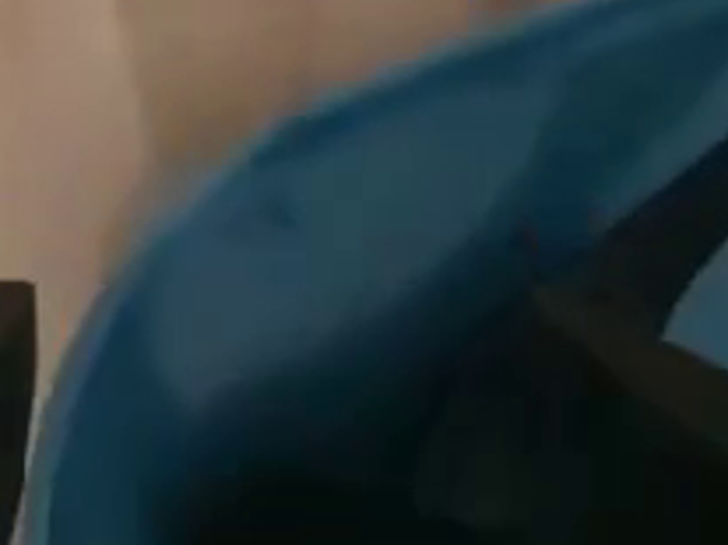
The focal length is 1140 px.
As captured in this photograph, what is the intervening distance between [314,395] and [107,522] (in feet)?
0.17

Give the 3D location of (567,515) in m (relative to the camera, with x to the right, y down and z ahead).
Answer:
(0.016, 0.020, 0.101)

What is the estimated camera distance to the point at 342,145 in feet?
0.79

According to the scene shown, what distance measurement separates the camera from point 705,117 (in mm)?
265

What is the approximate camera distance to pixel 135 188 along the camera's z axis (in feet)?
0.78

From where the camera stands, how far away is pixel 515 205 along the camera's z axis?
25.5 centimetres

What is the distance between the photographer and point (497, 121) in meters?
0.25

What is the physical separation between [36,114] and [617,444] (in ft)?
0.56

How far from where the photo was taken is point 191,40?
0.24 meters

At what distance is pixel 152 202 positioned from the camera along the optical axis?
241 millimetres

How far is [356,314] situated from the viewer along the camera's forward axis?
9.74 inches

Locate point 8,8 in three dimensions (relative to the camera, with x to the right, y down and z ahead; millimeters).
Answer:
(-73, -54, 223)

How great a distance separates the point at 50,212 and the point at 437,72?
87 mm

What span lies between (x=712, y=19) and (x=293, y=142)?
0.10m

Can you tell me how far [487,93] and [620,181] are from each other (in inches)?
1.44

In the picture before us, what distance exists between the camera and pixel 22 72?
0.23 meters

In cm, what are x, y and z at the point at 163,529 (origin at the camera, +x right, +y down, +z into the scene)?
(-4.2, 5.3, 24.2)
